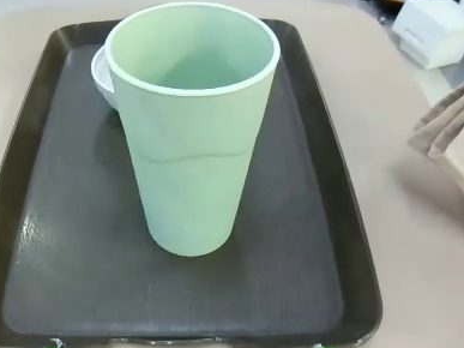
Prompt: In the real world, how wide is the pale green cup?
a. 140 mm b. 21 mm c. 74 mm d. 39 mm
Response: c.

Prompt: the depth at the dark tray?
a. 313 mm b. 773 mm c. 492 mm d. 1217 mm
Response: a.

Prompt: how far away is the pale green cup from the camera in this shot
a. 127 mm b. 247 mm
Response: b.

